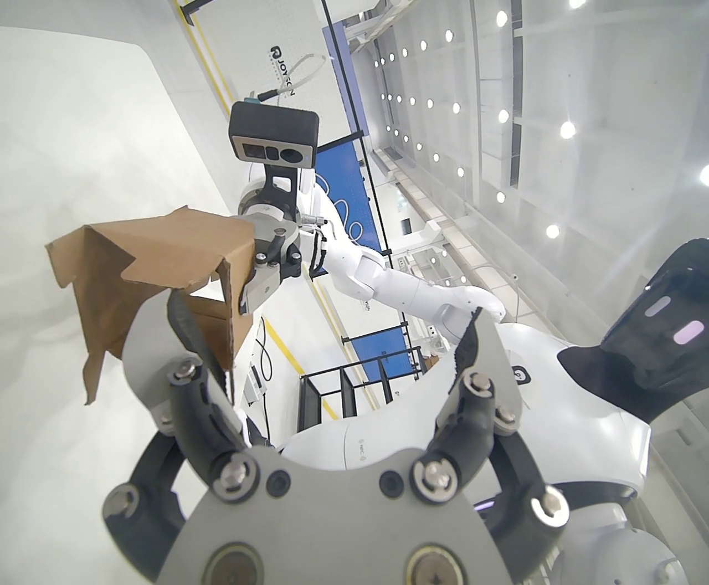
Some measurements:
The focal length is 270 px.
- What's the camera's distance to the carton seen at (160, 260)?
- 13 centimeters
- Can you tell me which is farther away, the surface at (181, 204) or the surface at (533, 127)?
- The surface at (533, 127)
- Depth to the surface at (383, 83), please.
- 567 centimeters
